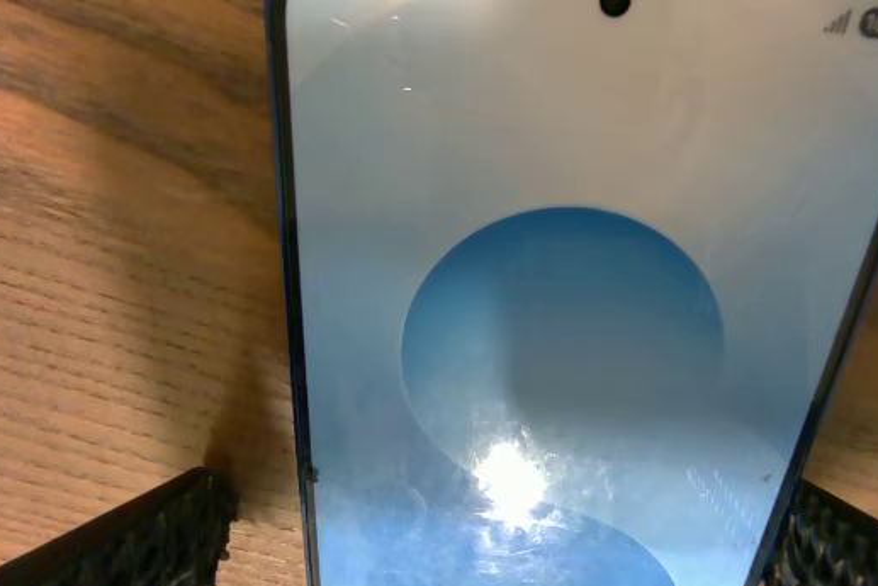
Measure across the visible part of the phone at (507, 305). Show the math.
Real size ≈ 7.6 cm
Endpoints: (287, 305), (858, 305)
Size in the image = 858 - 287 = 571 px
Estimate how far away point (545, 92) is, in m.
0.062
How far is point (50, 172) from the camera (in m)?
0.074
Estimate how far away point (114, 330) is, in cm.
8.4
